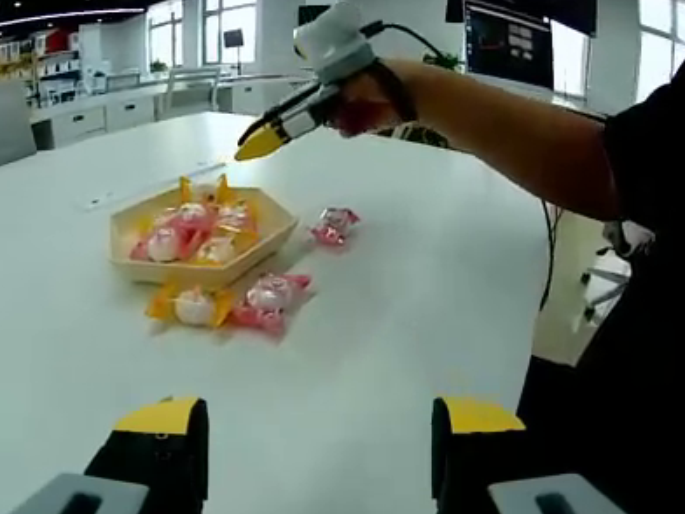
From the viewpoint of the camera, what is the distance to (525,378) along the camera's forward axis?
0.244 metres

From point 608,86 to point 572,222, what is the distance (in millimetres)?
2293

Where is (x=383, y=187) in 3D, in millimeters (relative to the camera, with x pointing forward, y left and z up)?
(578, -66, 109)

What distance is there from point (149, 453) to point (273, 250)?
0.302m

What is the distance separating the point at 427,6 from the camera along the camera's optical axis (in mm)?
3981

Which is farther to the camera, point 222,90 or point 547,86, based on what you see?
point 222,90

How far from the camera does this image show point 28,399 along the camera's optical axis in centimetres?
17.6

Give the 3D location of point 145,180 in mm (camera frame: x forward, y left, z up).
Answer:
(567, 342, 127)

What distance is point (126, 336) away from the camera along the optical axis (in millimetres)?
254

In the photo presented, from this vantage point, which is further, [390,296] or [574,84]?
[574,84]

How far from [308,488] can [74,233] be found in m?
0.424

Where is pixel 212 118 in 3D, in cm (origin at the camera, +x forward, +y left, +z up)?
(115.0, 44.8, 47.5)

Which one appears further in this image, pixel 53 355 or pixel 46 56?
pixel 46 56

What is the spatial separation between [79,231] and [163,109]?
2427 millimetres

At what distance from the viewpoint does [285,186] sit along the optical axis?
56.4 cm

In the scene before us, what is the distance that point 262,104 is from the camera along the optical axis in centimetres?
312.6

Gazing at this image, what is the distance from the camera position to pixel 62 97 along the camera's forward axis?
14.763ft

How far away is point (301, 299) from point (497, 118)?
0.263 m

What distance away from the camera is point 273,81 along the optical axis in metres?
3.077

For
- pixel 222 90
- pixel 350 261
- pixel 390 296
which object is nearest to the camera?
pixel 390 296

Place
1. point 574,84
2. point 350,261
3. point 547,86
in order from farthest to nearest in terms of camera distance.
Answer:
point 574,84 > point 547,86 > point 350,261

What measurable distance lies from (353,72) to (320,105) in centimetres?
5.0

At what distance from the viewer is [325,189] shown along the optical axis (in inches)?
22.04
